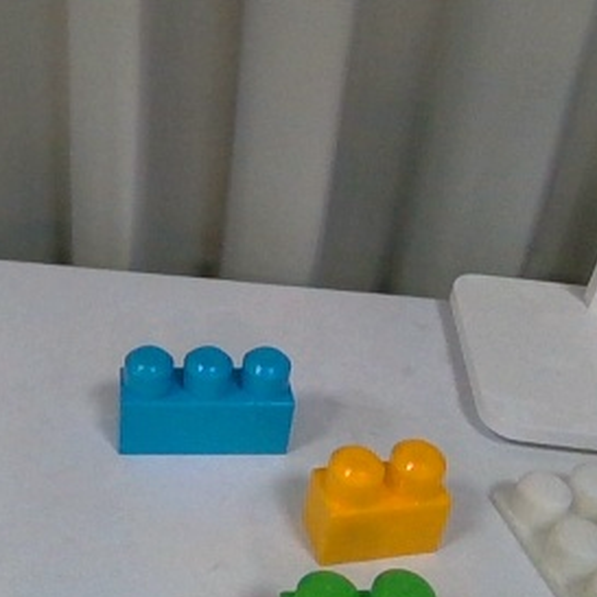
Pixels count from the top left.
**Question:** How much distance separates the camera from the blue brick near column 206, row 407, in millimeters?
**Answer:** The blue brick near column 206, row 407 appears at a camera distance of 480 mm.

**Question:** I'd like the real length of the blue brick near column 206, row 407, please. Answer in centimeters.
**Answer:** The span of the blue brick near column 206, row 407 along its longest direction is 9.5 cm.

